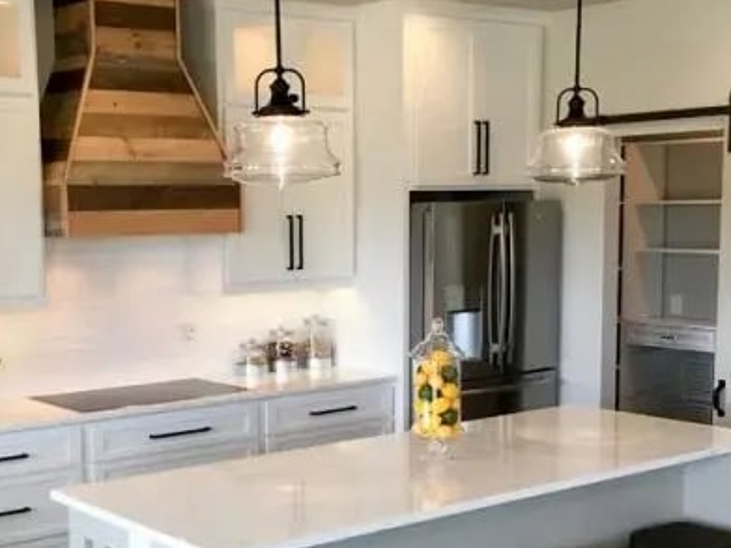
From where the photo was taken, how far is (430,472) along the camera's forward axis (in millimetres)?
3717

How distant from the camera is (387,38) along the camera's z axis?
19.2ft

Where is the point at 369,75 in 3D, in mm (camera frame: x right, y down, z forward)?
(13, -931, 5967)

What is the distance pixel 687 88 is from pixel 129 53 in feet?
8.07

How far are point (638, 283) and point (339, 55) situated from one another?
1.82m

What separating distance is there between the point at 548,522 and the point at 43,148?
2613 mm

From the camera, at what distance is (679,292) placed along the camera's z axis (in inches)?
244

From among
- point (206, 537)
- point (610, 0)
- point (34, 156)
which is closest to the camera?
point (206, 537)

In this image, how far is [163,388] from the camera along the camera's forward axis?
5588 millimetres

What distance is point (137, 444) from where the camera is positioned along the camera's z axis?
5.01 meters

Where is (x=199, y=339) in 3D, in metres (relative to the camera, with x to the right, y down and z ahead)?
(-0.80, 0.31, 5.91)

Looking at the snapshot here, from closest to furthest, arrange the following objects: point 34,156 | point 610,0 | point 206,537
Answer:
point 206,537, point 34,156, point 610,0

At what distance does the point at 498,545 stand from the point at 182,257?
98.0 inches

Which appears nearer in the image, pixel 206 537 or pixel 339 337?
pixel 206 537

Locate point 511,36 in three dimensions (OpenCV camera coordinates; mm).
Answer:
(704, -1149, 6210)

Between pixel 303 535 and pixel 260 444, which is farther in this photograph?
pixel 260 444

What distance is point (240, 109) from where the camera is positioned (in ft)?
18.3

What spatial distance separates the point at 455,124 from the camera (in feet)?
19.7

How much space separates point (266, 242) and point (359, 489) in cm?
242

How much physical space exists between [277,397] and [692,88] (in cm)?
229

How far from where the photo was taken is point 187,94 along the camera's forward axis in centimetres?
536

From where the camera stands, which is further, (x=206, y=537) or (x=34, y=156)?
(x=34, y=156)

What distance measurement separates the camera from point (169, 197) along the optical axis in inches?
208
